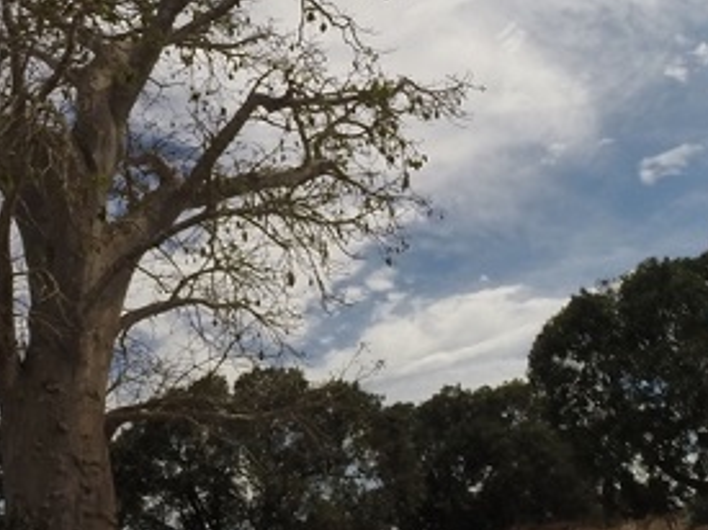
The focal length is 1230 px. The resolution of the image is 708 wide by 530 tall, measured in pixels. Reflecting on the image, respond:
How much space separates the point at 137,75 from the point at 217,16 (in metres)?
1.16

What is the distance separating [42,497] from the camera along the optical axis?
12.9 metres

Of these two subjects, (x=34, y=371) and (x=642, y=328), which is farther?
(x=642, y=328)

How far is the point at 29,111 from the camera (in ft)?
37.9

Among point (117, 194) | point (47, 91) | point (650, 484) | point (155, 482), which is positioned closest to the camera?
point (47, 91)

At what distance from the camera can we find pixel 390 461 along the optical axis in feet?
119

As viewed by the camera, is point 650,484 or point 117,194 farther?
point 650,484

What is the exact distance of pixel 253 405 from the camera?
49.8 ft

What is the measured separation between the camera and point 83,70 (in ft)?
39.6

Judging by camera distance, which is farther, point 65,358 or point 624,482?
point 624,482

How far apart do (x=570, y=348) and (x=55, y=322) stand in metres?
20.2

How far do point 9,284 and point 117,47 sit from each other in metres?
2.81

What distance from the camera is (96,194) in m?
13.1

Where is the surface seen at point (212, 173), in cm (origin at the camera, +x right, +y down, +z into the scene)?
(-163, -105, 1403)

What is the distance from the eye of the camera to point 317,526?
34018mm

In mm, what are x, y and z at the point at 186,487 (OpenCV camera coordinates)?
(-5091, 6752, 37145)

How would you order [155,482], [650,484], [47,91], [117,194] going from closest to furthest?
[47,91], [117,194], [650,484], [155,482]

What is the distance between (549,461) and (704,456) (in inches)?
263

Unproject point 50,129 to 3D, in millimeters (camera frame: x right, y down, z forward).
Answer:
(-2982, -1337, 11826)

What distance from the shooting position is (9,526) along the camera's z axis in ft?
42.3

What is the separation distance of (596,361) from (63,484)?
19.8 m

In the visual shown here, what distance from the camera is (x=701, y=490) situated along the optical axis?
97.2 ft

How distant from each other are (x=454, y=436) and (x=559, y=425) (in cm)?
648
